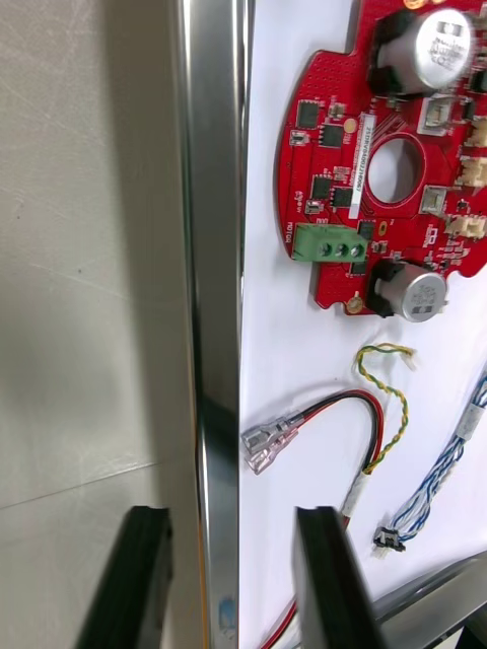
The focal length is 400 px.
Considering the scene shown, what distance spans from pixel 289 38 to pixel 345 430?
0.14 m

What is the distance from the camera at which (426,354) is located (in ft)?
0.56

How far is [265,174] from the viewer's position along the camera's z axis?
110 mm

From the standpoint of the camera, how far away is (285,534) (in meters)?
0.17

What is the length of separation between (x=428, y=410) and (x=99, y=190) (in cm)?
17.1

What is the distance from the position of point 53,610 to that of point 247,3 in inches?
7.39

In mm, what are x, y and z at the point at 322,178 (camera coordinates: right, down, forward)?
(25, -42, 114)

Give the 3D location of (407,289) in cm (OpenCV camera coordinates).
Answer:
(5.2, -1.0, 11.9)

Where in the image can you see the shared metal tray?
(214, 254)

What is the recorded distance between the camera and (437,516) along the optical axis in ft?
0.76

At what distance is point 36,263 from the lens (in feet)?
0.30

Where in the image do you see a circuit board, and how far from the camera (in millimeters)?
[326, 152], 112 millimeters

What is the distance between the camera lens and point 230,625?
0.14 m

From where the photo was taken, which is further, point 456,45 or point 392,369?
point 392,369

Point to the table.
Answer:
[287, 345]

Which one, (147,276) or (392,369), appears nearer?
(147,276)

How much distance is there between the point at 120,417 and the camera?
0.386 ft

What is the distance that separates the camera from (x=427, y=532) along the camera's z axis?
23.6 centimetres

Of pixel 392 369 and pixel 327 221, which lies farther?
pixel 392 369
